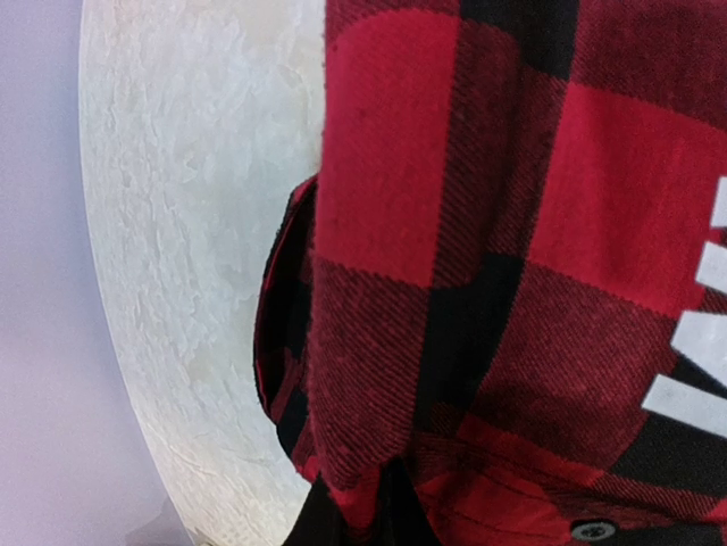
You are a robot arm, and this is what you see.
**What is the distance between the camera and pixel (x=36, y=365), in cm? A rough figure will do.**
34

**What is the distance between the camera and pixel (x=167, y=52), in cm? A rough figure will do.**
22

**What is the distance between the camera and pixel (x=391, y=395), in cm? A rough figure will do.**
6

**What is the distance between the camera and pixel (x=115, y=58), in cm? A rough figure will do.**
27

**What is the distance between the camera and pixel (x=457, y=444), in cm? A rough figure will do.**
9

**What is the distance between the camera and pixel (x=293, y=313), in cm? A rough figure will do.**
19

